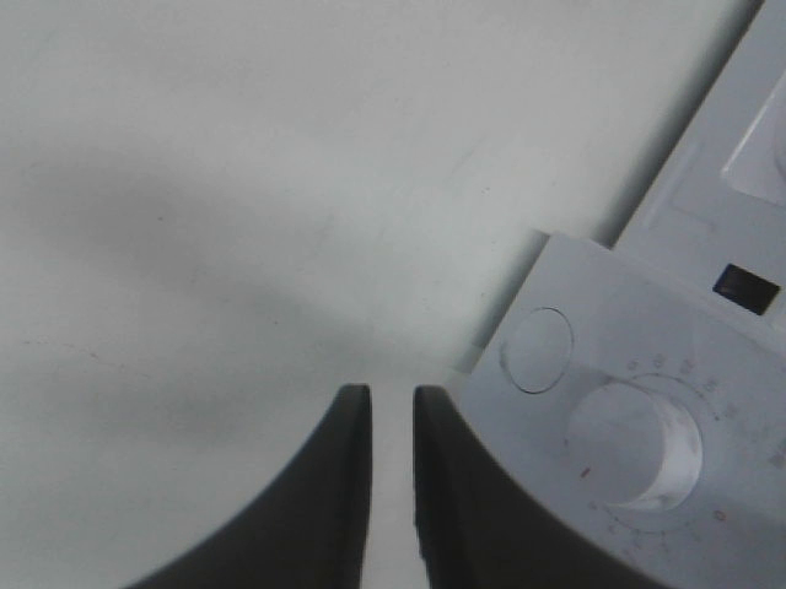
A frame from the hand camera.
Is the dial less than 18 centimeters from the gripper's fingertips?

yes

